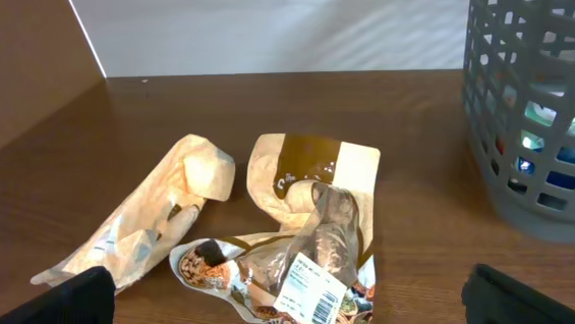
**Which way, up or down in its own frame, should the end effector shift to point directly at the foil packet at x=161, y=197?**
down

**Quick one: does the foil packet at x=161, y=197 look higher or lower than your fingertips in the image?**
higher

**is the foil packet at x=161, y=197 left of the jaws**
yes

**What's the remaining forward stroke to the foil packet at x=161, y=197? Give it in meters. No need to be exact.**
around 0.20m

